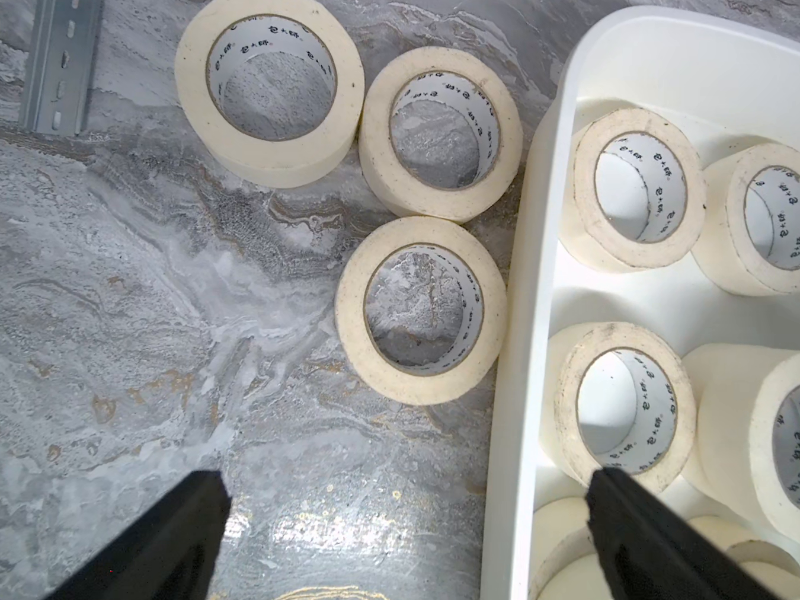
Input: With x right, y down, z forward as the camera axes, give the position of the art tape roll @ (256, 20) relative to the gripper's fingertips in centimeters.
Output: -9.8, -20.2, 16.3
